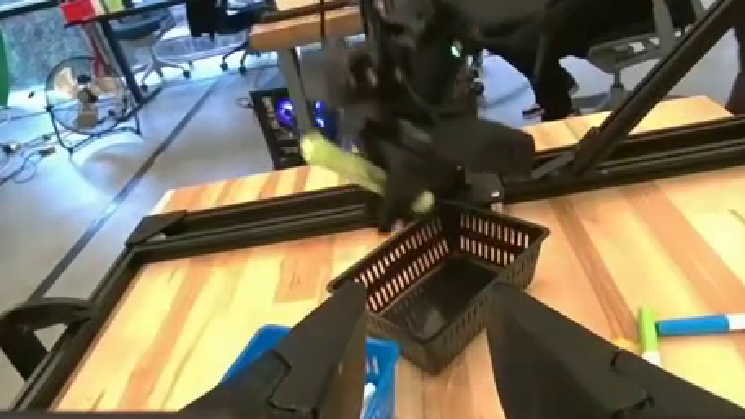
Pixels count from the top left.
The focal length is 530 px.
Is the marker at (344, 172) at a distance of less than 100 mm from the tips of the gripper fingers? (yes/no)

No

